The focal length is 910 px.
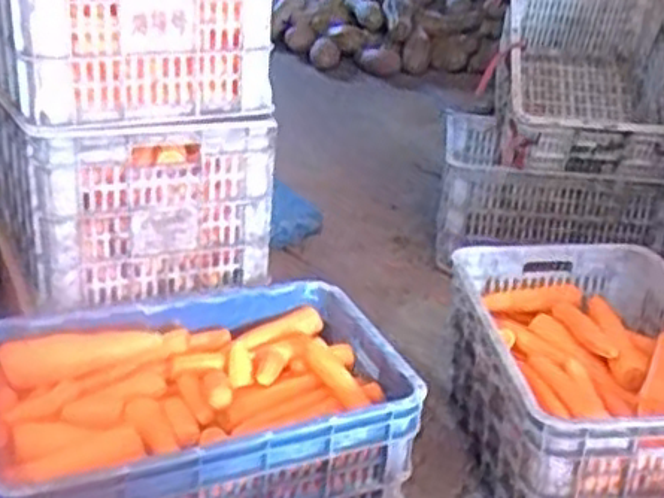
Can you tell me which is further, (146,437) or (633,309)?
(633,309)

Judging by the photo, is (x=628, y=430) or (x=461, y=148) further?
(x=461, y=148)

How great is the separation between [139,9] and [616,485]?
2.842 feet

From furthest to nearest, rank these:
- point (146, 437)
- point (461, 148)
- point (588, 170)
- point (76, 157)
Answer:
point (461, 148)
point (588, 170)
point (76, 157)
point (146, 437)

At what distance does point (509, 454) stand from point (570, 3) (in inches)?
54.15

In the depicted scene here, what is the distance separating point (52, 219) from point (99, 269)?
98 millimetres

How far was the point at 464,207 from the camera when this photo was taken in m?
2.019

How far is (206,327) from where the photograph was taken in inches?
52.31

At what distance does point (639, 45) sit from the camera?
7.034ft

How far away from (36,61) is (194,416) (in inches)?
19.68

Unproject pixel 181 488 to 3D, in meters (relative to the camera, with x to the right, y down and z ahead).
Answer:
(-0.170, 0.270, 1.032)

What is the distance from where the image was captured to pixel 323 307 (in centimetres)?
139.9

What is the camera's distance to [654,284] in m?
1.530

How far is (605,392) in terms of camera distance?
1.362m

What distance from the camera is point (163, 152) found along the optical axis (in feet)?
4.173

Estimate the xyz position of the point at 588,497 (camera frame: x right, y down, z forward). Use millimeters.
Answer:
(325, 315, 1145)

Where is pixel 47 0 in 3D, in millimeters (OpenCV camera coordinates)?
(-358, -313, 1157)

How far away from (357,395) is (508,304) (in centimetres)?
42.6

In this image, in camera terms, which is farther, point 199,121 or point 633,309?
point 633,309

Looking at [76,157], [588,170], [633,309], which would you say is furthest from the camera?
[588,170]

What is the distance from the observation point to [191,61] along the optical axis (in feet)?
4.143

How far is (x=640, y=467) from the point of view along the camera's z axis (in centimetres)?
115.3

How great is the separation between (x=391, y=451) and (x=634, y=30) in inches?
55.73
